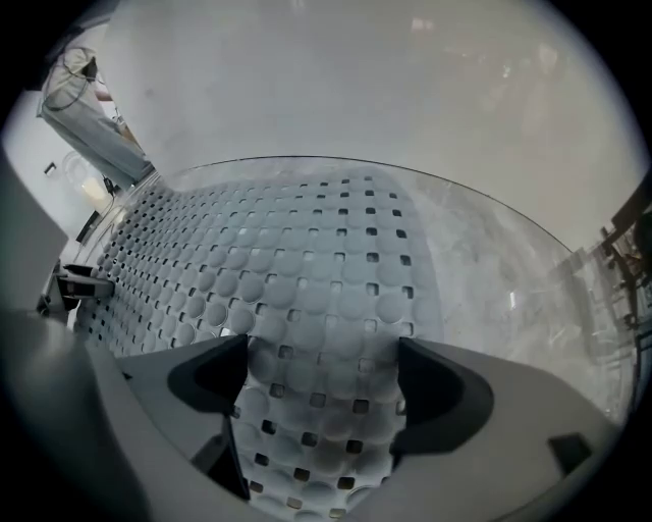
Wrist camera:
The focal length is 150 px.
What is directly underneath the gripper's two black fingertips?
A grey mat with round bumps and small holes is under the fingertips.

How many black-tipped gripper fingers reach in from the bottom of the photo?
Two fingers.

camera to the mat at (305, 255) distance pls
approx. 12 cm

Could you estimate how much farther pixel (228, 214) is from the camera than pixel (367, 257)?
approx. 3 cm

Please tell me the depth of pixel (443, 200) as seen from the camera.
approx. 17 cm

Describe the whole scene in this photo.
A fisheye view from a gripper shows two black-tipped fingers over a grey mat with round bumps and small square holes. The mat lies on a glossy, pale surface with a smooth, light wall curving up behind it. At the upper left, part of a person in light clothing is visible, and there are some dark, blurry objects at the right edge.

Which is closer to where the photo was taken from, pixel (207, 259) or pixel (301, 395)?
pixel (301, 395)

